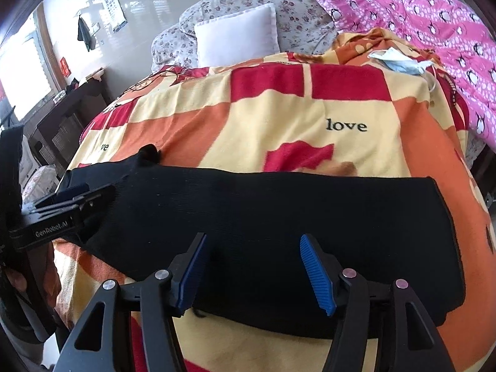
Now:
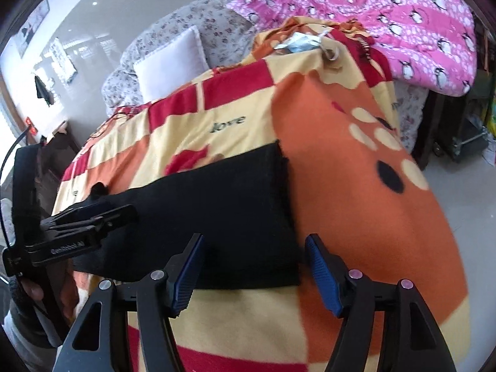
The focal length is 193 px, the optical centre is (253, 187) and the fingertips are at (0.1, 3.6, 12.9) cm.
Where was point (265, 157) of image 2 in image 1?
[431, 196]
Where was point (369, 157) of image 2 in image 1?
[481, 218]
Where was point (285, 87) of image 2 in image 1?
[408, 110]
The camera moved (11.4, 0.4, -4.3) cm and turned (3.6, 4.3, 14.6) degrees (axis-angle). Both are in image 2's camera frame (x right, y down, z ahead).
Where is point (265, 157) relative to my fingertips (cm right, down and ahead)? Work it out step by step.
Same point in image 1: (431, 196)
Lens distortion: too large to triangulate
Depth by eye: about 15.4 cm
Right of the camera = (x - centre x) * depth / focal length = (265 - 253) * 15.4 / 193 = 1.0 cm
Down from the camera = (y - centre y) * depth / focal length = (157 - 187) * 15.4 / 193 = -2.4 cm
Offset = (right, down, depth) - fingertips = (1.0, -2.4, 15.4) - (0.1, 3.6, 12.9) = (0.9, -6.0, 2.5) cm
Between the fingers? no
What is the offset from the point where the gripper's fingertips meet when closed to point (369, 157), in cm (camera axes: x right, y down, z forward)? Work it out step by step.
Same point in image 1: (481, 218)
Lens distortion: too large to triangulate
Depth by eye: about 13.3 cm
Right of the camera: about 9.3 cm
Down from the camera: about -2.4 cm
Offset = (right, down, depth) - fingertips = (9.3, -2.4, 13.3) - (0.1, 3.6, 12.9) = (9.2, -6.0, 0.4) cm
Between the fingers? no
